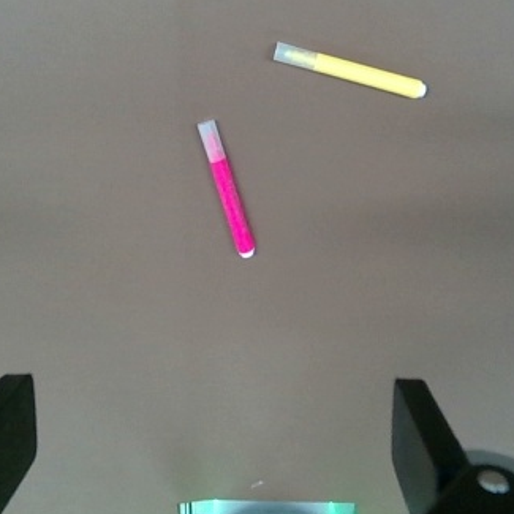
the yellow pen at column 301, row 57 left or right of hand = right
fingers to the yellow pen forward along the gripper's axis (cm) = 36.6
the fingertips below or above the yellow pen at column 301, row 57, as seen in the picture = below
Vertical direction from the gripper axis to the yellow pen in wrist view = up
